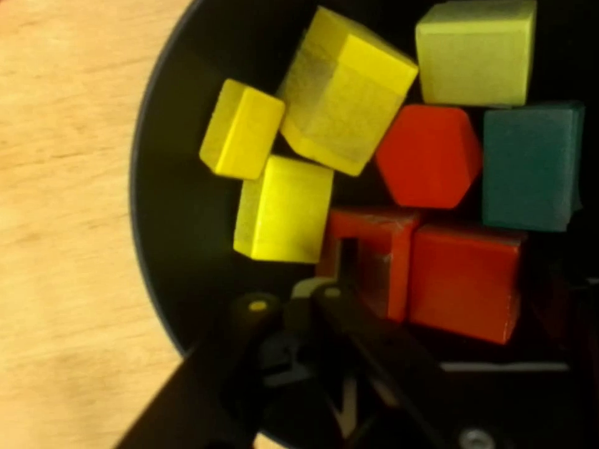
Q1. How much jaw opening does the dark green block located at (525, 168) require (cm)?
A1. 3.1 centimetres

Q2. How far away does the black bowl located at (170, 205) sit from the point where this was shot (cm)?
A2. 13.7 centimetres

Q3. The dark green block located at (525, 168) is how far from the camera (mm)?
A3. 157 millimetres

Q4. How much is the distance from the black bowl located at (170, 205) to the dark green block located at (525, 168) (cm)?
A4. 11.6 centimetres

